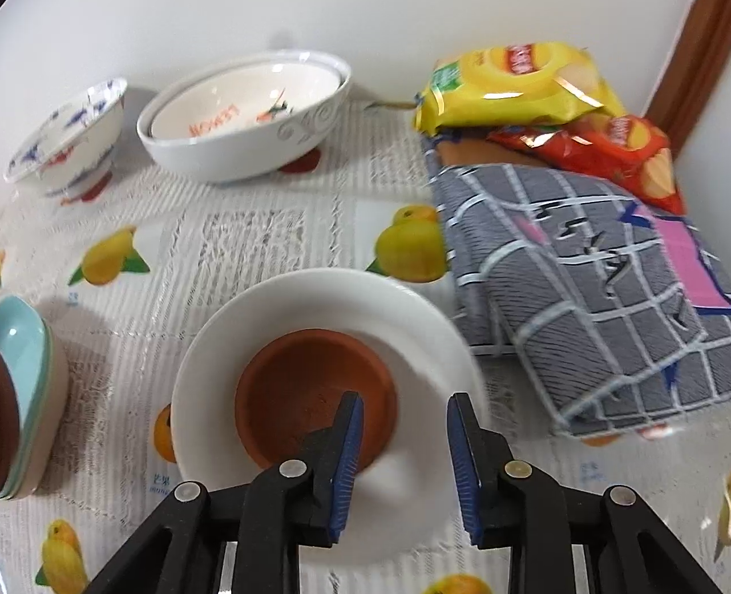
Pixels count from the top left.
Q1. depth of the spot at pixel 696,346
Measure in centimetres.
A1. 16.2 cm, roughly.

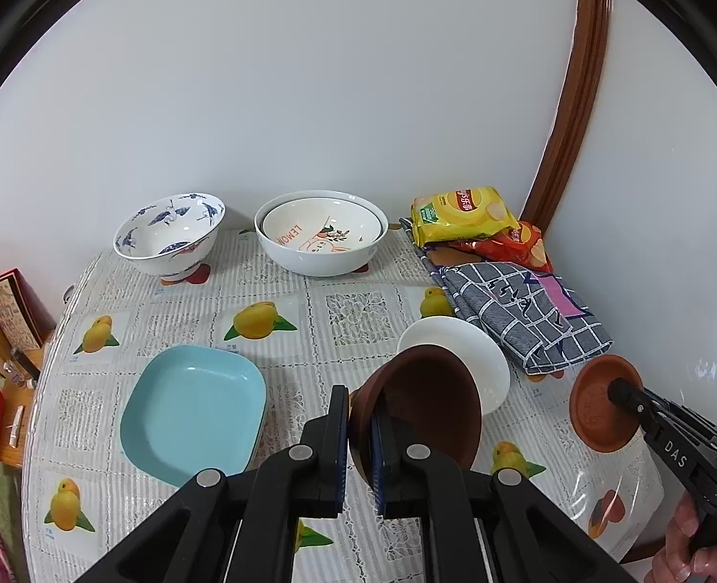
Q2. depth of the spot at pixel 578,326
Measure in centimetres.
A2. 38.1 cm, roughly.

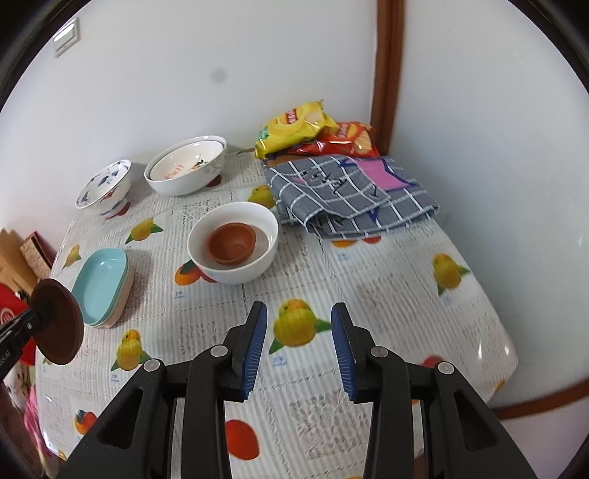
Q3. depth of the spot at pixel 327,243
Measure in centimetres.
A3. 33.8 cm, roughly.

